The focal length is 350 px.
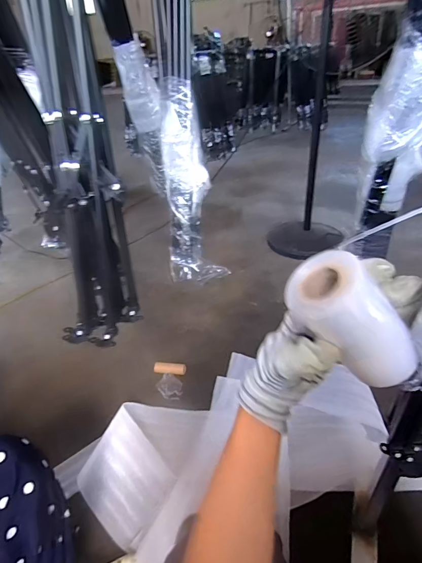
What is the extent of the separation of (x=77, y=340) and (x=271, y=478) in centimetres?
24.9

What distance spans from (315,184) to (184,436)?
133.6cm

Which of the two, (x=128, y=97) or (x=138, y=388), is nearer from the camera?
(x=128, y=97)

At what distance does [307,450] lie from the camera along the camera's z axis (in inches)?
34.95

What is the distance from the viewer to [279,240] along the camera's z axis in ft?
6.349

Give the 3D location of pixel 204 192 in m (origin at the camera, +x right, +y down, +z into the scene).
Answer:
(-0.012, -0.164, 0.640)

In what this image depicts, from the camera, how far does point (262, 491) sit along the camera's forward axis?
29.7 cm

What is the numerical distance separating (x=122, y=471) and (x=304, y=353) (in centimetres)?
81.5

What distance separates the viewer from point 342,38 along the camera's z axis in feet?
4.598

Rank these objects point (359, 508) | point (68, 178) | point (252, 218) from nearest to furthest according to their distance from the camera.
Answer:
point (68, 178) < point (359, 508) < point (252, 218)

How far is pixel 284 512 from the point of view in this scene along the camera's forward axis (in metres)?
0.768

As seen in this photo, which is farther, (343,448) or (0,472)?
(343,448)

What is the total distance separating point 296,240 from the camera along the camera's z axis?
185.0 centimetres

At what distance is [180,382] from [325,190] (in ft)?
3.803

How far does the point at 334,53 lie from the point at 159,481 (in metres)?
1.690

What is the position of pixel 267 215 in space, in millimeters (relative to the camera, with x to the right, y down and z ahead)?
(392, -462, 2433)

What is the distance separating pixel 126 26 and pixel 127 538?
104.0 centimetres

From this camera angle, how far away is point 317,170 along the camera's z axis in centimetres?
169.8

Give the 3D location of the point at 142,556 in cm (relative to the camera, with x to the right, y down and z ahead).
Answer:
(-14.1, 56.8, 72.0)

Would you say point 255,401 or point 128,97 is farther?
point 128,97

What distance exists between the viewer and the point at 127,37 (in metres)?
0.592

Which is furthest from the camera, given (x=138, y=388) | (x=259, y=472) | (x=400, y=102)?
(x=138, y=388)

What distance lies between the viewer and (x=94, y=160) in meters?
0.341
